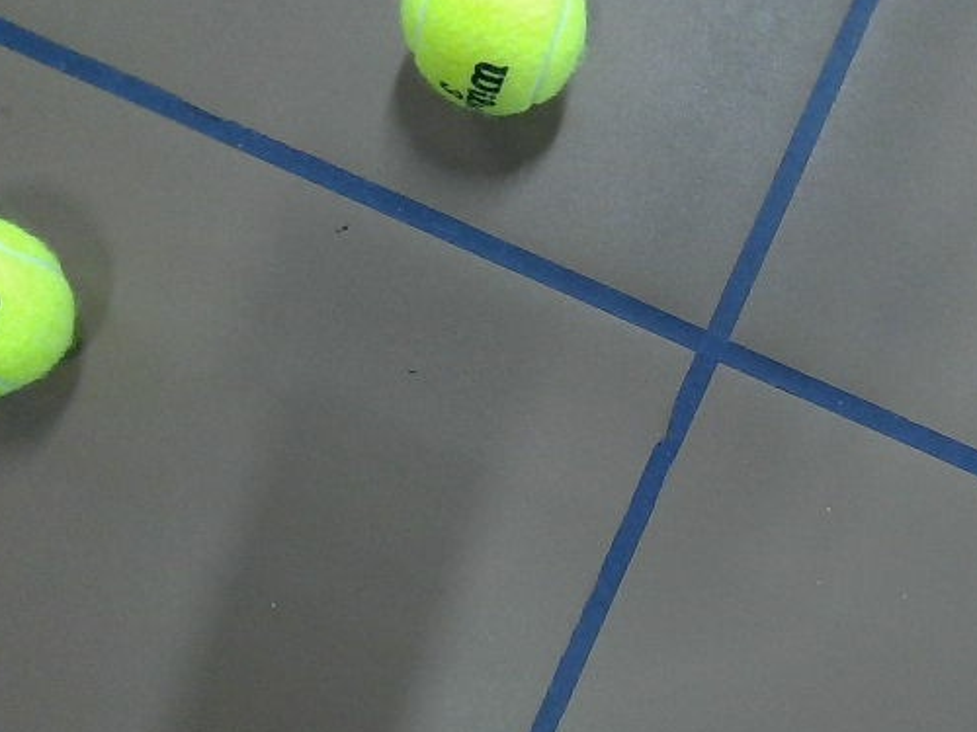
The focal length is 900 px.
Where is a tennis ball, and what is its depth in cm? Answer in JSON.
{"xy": [495, 51], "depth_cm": 31.7}
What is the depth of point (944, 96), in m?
0.379
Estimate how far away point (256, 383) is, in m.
0.371
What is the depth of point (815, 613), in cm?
38.0
